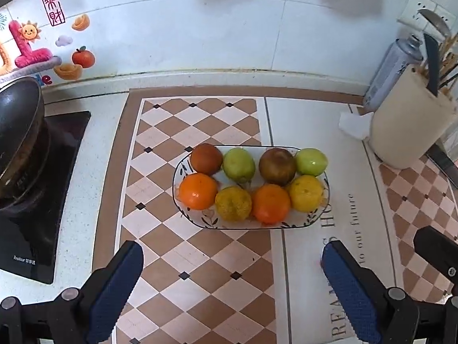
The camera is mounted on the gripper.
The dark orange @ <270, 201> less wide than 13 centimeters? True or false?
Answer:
True.
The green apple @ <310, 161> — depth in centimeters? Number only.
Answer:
40.1
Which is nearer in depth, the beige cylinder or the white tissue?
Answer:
beige cylinder
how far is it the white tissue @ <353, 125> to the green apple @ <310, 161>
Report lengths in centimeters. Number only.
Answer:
21.7
